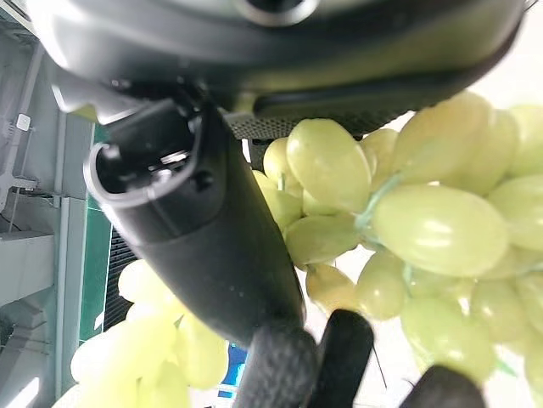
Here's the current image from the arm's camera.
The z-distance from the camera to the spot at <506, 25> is 4.2 centimeters.
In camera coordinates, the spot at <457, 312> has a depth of 7.6 centimeters.
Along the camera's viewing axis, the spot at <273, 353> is 7.4 centimeters out.
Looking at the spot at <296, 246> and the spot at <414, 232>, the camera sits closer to the spot at <414, 232>.
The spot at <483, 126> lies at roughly 6.6 centimeters from the camera.
